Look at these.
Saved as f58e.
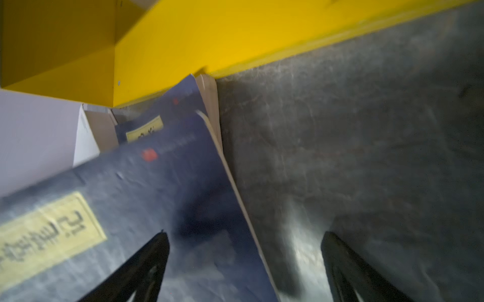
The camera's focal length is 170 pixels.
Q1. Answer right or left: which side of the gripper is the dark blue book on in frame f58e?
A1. left

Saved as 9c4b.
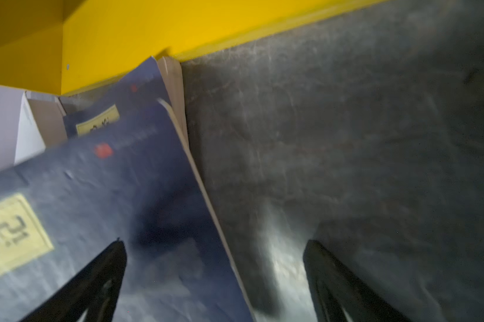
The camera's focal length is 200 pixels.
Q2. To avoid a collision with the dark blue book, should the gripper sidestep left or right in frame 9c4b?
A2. right

